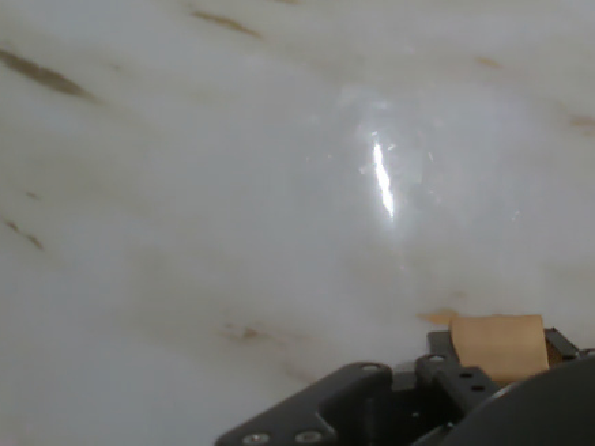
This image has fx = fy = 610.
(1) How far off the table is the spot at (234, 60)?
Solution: approximately 0.000m
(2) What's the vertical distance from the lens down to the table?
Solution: approximately 0.235m
